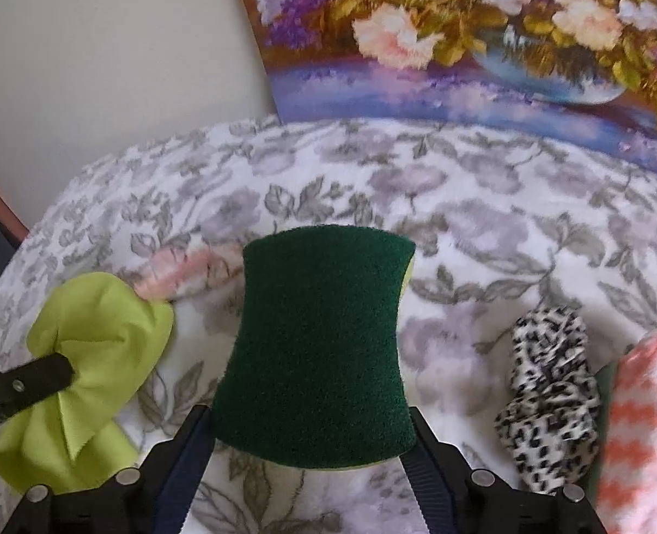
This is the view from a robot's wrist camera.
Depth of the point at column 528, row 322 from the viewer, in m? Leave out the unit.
0.142
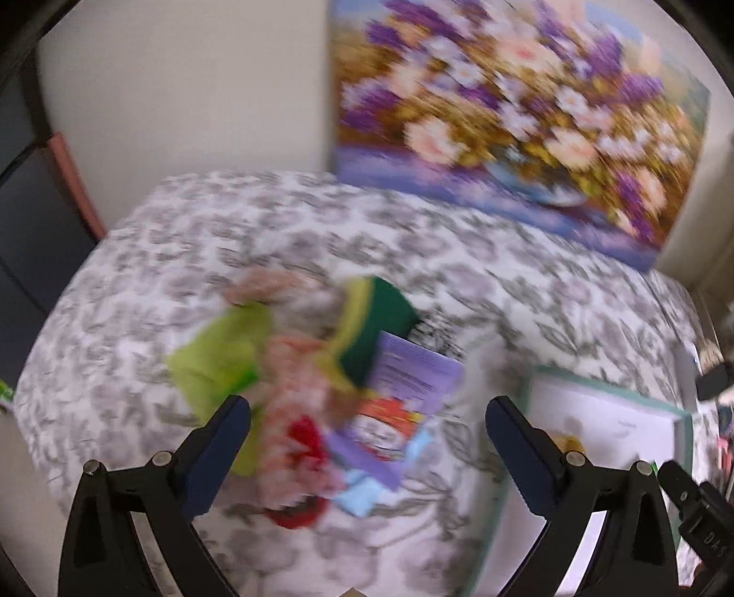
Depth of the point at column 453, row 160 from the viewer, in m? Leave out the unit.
0.372
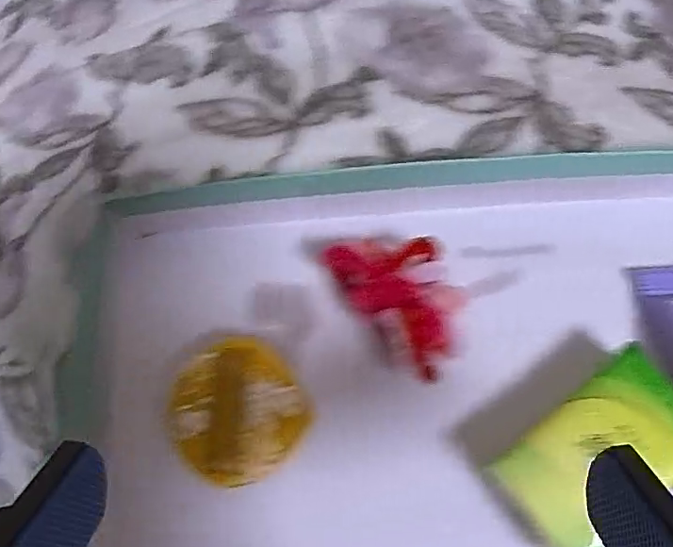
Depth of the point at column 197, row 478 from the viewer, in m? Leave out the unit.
0.203
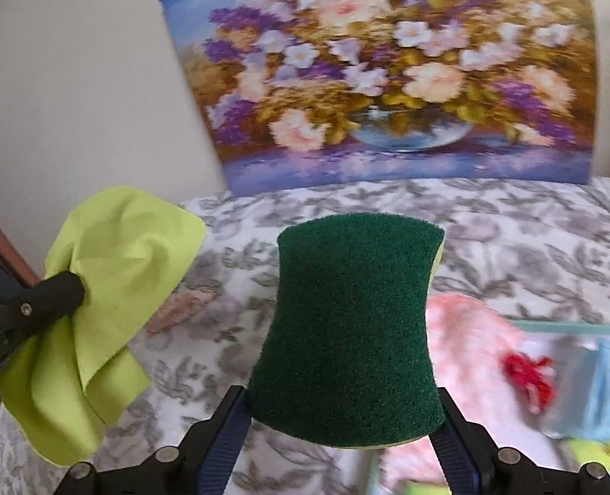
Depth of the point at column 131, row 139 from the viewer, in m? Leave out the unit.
0.586
